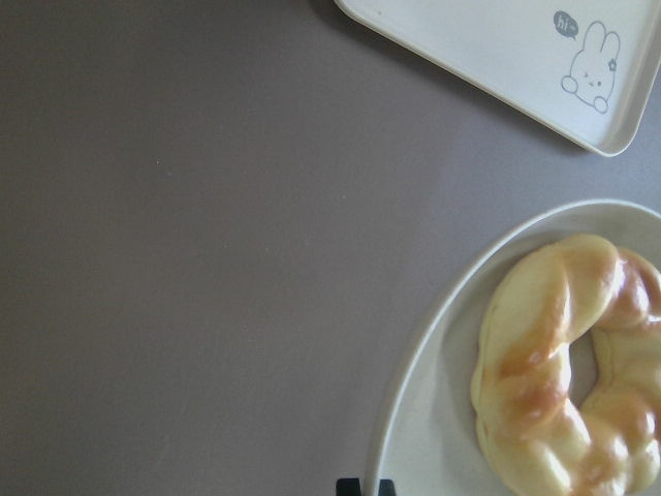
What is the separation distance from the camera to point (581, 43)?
0.378 m

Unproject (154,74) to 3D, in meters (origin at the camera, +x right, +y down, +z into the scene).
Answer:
(-0.094, -0.094, 0.256)

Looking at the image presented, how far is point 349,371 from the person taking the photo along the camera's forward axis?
1.131 ft

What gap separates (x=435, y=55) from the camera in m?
0.318

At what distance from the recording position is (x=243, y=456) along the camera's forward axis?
1.053ft

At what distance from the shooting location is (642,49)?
16.09 inches

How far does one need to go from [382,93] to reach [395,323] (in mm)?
162

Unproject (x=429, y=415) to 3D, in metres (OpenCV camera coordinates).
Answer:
(0.036, 0.060, 0.176)

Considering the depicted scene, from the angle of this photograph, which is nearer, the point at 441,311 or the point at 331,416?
the point at 441,311

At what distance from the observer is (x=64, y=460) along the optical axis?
0.273 metres

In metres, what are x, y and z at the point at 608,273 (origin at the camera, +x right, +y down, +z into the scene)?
(0.103, 0.008, 0.178)

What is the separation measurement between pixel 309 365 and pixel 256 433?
5.7 centimetres

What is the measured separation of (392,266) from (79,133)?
0.695 ft

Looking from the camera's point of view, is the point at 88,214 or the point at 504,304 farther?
the point at 88,214

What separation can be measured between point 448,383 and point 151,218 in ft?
0.601

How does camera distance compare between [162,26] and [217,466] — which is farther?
[217,466]

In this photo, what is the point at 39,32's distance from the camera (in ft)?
0.760

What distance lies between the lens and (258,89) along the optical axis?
281mm

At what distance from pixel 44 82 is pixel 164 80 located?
0.187 feet

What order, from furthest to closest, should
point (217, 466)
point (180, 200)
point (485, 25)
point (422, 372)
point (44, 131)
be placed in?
1. point (485, 25)
2. point (217, 466)
3. point (180, 200)
4. point (44, 131)
5. point (422, 372)

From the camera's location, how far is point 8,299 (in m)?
0.247

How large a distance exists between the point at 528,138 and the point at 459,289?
24.7 centimetres

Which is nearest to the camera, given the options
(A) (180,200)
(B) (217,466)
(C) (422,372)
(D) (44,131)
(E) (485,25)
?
(C) (422,372)
